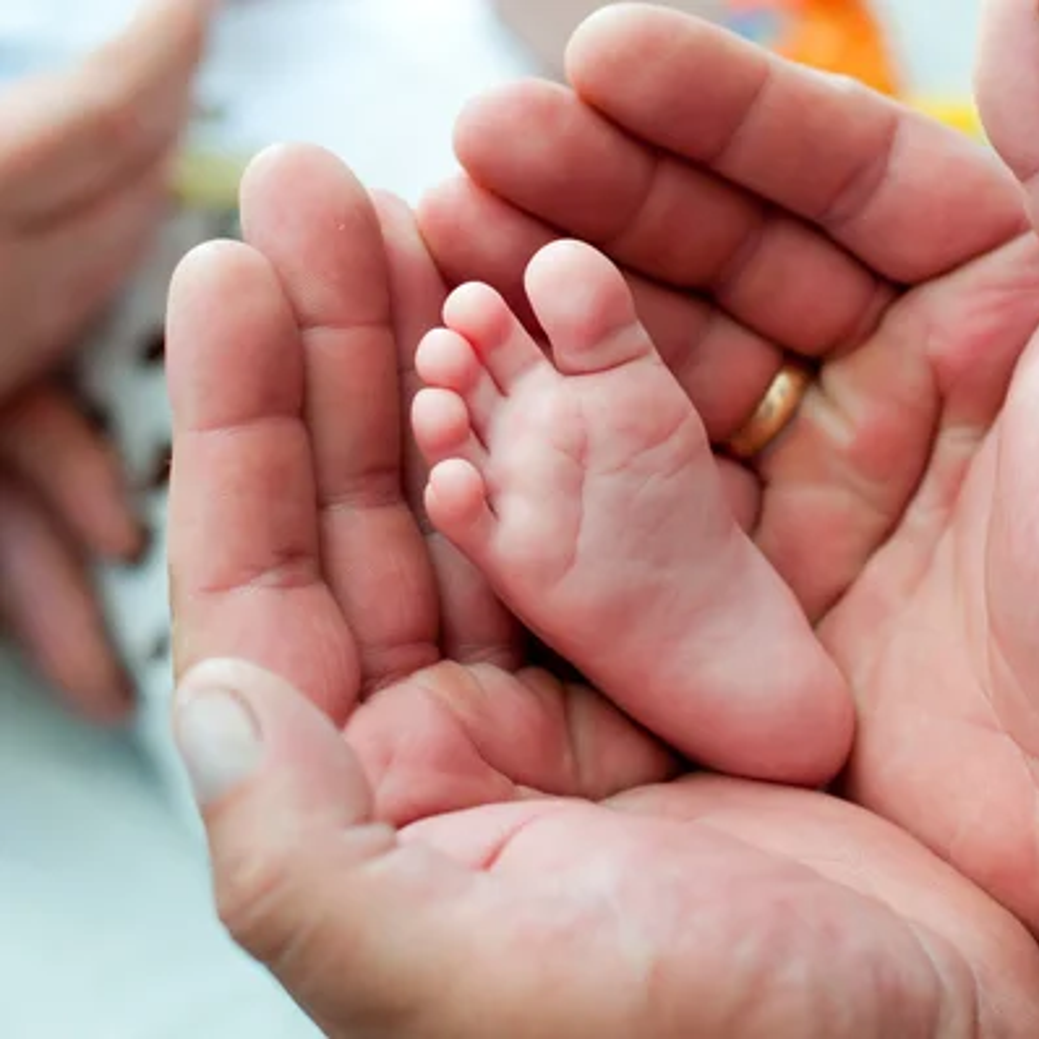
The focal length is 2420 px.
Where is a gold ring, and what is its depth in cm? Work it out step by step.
Pixel: (771, 413)
Opposite edges: (740, 458), (802, 366)
Span in pixels = √((802 - 740)² + (458 - 366)²) = 111 px
Physical span ≈ 1.5 cm
Distance from the camera = focal length · physical span / span in pixels = 2420 · 1.5 / 111 = 32.7 cm
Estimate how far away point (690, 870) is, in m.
0.250
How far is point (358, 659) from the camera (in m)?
0.281
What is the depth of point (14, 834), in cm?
36.7
